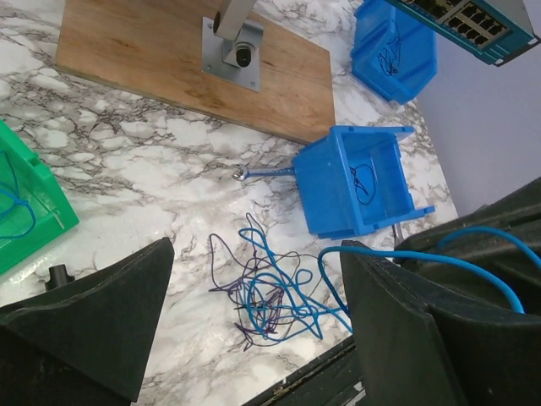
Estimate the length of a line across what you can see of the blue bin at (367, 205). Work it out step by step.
Real size ~ 15.0 cm
Edges: (346, 126), (374, 231)
Size in the image = sqrt((374 - 346)**2 + (231 - 126)**2) = 109 px
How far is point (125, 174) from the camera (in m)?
0.394
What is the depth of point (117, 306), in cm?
9.3
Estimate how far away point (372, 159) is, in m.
0.663
